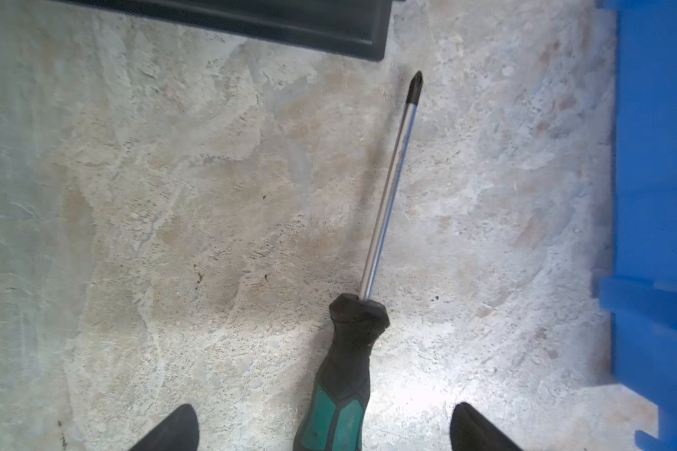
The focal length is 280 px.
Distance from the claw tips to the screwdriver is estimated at 3.7 cm.
